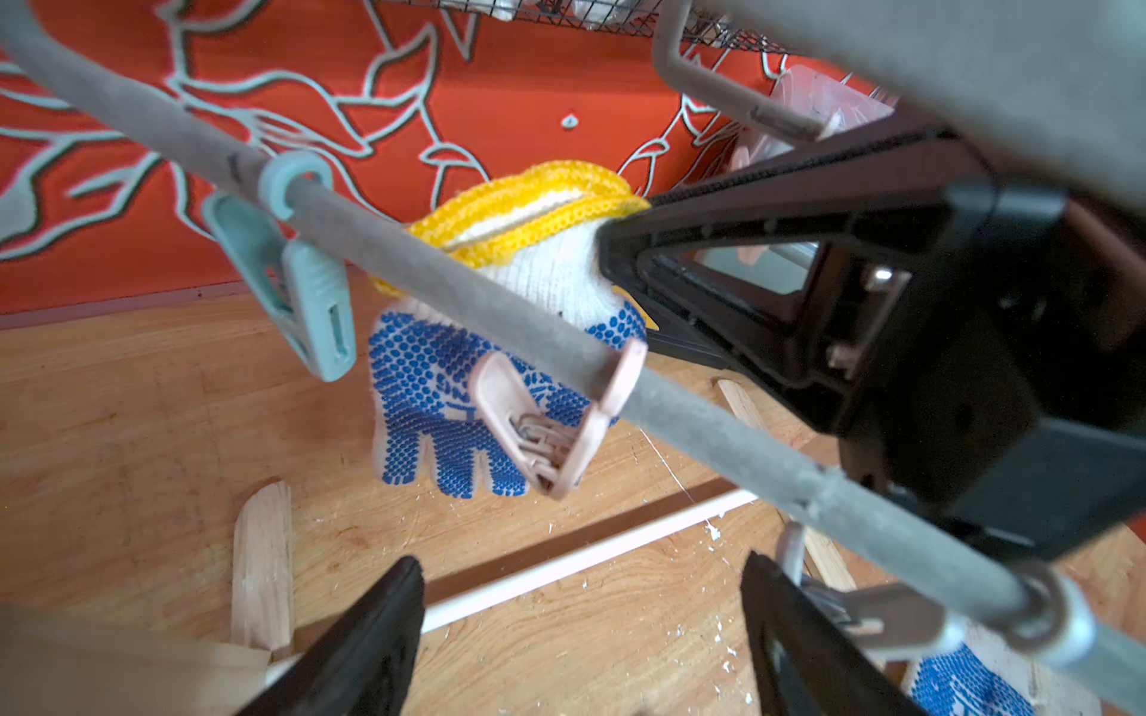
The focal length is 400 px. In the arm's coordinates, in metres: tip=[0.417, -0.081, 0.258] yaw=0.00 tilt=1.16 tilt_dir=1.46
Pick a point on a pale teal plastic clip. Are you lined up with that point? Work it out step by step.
Pale teal plastic clip: pixel (298, 296)
Going straight down, the gripper lands at: (499, 651)
Offset right in the picture ≈ -0.074 m
Offset up in the picture ≈ 0.047 m
Picture right, in the arm's axes = (cos(yaw), sin(yaw)) = (cos(0.00), sin(0.00)) = (1.000, 0.000)
Picture up, in the arm's axes = (-sin(yaw), cos(yaw)) = (0.000, 1.000)
Move = offset right · picture right + offset up · picture up = -0.074 · (1.000, 0.000) + 0.047 · (0.000, 1.000) = (-0.074, 0.047) m
Target = tip + move = (0.417, -0.081) + (-0.074, 0.047) = (0.343, -0.034) m
Length of the move = √((-0.074)² + 0.047²) = 0.088 m
Lined up (within 0.02 m)? 0.088 ≥ 0.02, so no
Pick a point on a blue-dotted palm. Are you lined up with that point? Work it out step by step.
Blue-dotted palm: pixel (428, 384)
Going straight down, the gripper lands at: (499, 651)
Offset right in the picture ≈ -0.048 m
Offset up in the picture ≈ 0.054 m
Picture right, in the arm's axes = (cos(yaw), sin(yaw)) = (cos(0.00), sin(0.00)) = (1.000, 0.000)
Picture up, in the arm's axes = (-sin(yaw), cos(yaw)) = (0.000, 1.000)
Move = offset right · picture right + offset up · picture up = -0.048 · (1.000, 0.000) + 0.054 · (0.000, 1.000) = (-0.048, 0.054) m
Target = tip + move = (0.417, -0.081) + (-0.048, 0.054) = (0.369, -0.027) m
Length of the move = √((-0.048)² + 0.054²) = 0.072 m
Lined up (within 0.02 m)? 0.072 ≥ 0.02, so no
